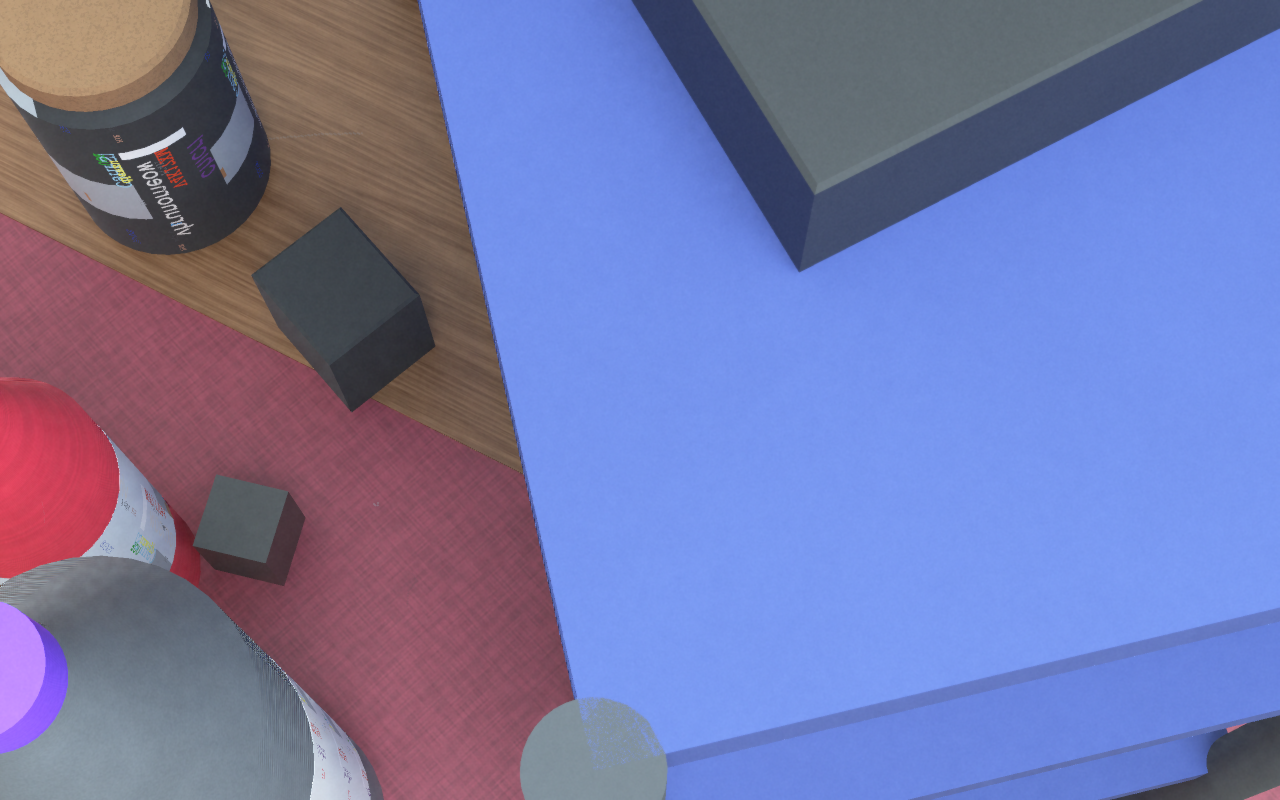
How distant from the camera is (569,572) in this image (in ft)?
0.773

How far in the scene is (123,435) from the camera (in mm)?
725

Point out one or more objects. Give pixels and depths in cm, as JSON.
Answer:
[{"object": "block", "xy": [249, 530], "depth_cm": 67.5}]

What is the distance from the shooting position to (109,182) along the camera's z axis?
680 millimetres

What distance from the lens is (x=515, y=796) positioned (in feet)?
2.230

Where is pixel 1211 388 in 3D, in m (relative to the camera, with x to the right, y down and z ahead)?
(0.075, -0.002, 0.243)

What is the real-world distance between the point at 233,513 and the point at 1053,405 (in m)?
0.481

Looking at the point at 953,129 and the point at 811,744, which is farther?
the point at 811,744

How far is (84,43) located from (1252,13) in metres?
0.471

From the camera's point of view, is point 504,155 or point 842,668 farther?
point 504,155

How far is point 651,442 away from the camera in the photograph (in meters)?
0.241

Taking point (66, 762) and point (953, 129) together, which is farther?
point (66, 762)

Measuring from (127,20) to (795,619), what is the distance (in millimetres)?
469

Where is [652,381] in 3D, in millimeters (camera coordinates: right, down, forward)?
(2, -2, 244)

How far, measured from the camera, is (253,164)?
0.729 metres

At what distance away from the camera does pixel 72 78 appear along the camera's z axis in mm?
623

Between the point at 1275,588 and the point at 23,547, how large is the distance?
0.426 metres

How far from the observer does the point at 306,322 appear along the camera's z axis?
0.679m
